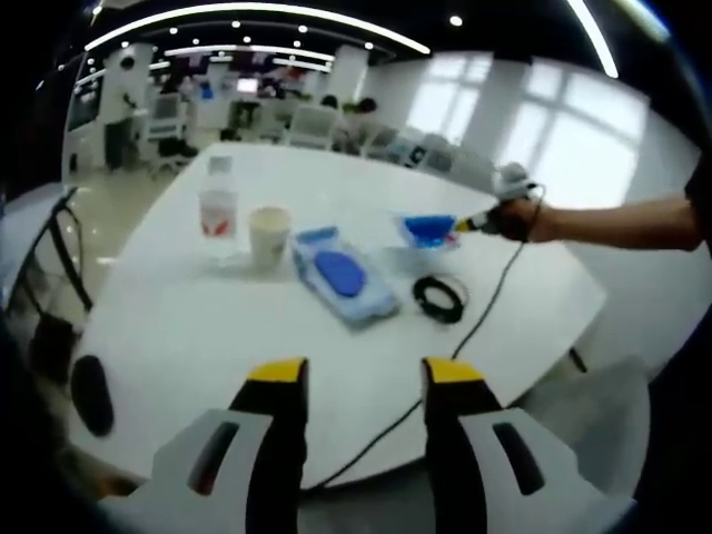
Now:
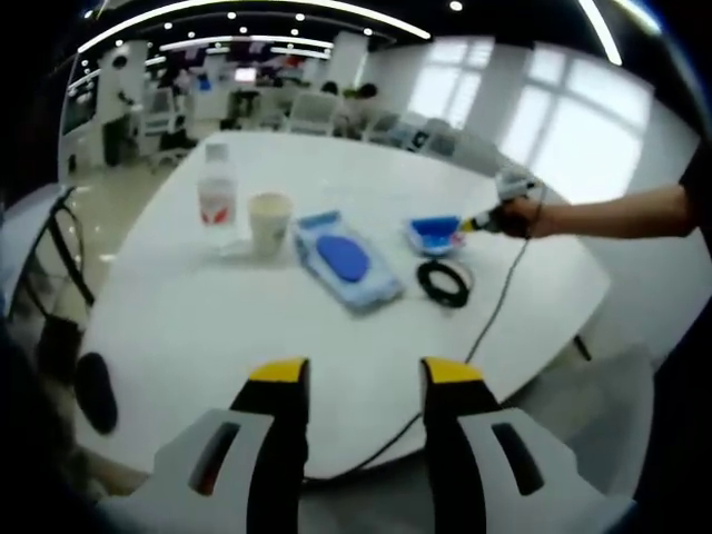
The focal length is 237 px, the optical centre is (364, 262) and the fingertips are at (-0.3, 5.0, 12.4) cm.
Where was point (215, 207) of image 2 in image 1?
[216, 219]
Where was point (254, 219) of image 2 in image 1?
[254, 233]
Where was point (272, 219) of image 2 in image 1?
[271, 234]
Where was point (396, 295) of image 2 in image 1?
[393, 310]
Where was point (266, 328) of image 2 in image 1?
[264, 339]
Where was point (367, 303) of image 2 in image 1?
[364, 318]
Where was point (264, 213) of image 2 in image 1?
[264, 227]
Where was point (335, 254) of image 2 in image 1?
[332, 269]
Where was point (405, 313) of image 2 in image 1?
[401, 327]
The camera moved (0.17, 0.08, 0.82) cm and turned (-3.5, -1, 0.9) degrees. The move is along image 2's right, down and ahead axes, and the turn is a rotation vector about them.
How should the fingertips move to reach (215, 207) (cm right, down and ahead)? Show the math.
Same point in image 1: (216, 219)
Lens distortion: too large to triangulate
Depth by eye ≈ 26.0 cm
Right of the camera ≈ -19.5 cm
Down from the camera ≈ -7.1 cm
From the fingertips = (right, down, depth) − fingertips = (-19.5, -7.1, 26.0) − (-0.3, 5.0, 12.4) = (-19.2, -12.1, 13.6) cm
Would closing now pinch that exact spot? no
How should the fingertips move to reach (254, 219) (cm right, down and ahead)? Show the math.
Same point in image 1: (254, 233)
Lens distortion: small
Without the rotation = (254, 233) rotated by (3.5, 1, -0.9) degrees = (257, 220)
Disparity in x = 257 − 254 = 3 px, too small to triangulate
Depth by eye ≈ 30.2 cm
Right of the camera ≈ -15.3 cm
Down from the camera ≈ -5.9 cm
From the fingertips = (right, down, depth) − fingertips = (-15.3, -5.9, 30.2) − (-0.3, 5.0, 12.4) = (-15.0, -10.9, 17.8) cm
Would closing now pinch that exact spot? no
